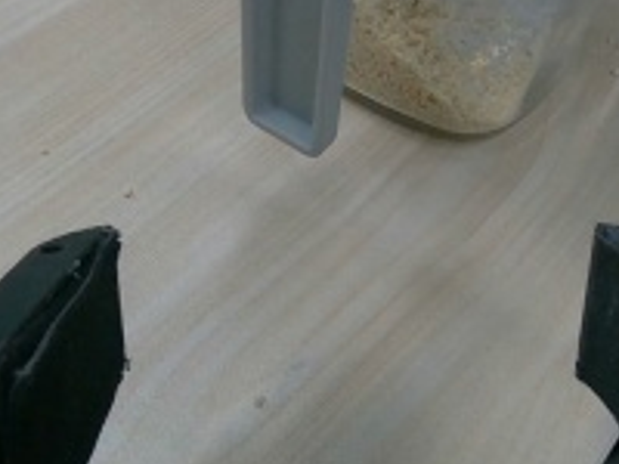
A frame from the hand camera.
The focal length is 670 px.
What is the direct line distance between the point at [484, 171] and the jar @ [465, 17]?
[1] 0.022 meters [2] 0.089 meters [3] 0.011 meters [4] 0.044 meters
4
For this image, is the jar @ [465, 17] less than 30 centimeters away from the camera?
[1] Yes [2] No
1
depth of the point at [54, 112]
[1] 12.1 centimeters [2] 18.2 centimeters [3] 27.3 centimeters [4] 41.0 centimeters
2
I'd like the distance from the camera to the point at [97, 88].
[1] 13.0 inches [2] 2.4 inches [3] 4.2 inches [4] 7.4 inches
4
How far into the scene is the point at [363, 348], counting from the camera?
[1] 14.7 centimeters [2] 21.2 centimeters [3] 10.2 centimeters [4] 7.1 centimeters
1
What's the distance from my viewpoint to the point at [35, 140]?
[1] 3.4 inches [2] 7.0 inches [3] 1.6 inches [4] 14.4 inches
2
